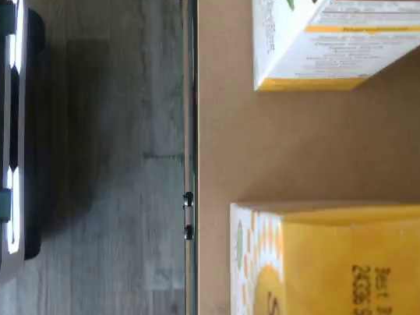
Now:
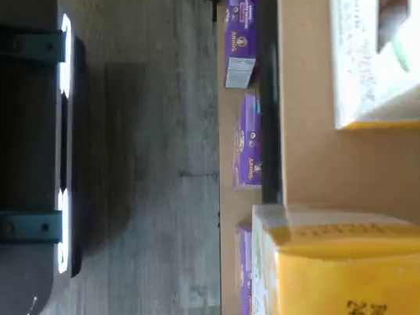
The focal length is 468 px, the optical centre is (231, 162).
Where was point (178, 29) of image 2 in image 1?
[144, 6]
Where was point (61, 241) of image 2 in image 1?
[10, 220]
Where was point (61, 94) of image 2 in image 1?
[11, 67]
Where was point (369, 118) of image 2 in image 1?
[279, 74]
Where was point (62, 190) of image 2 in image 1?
[12, 168]
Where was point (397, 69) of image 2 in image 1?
[287, 8]
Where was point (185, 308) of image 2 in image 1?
[150, 290]
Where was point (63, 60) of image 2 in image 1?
[13, 32]
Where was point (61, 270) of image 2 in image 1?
[11, 251]
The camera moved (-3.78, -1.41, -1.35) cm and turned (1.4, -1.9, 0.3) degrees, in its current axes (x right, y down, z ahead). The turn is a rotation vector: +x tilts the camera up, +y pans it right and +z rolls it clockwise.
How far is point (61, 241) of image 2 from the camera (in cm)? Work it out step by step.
Same point in image 1: (10, 220)
Lens distortion: small
Corrected for the turn = (10, 220) rotated by (-1.4, 1.9, -0.3) degrees = (28, 232)
Shift in x = 28 - 61 = -33 px
Pixels from centre = 28 - 231 = -203 px
Depth = (focal length * move right - pixels from centre * move ahead) / shift = (468 * (-3.78) - (-203) * (-1.35)) / (-33) = (-1769.04 - 274.05) / (-33) = -2043.09 / (-33) = 61.9 cm
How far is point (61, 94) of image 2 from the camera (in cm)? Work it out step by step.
Same point in image 1: (11, 67)
Lens distortion: small
Corrected for the turn = (11, 67) rotated by (-1.4, 1.9, -0.3) degrees = (30, 81)
Shift in x = 30 - 61 = -31 px
Pixels from centre = 30 - 231 = -201 px
Depth = (focal length * move right - pixels from centre * move ahead) / shift = (468 * (-3.78) - (-201) * (-1.35)) / (-31) = (-1769.04 - 271.35) / (-31) = -2040.39 / (-31) = 65.8 cm
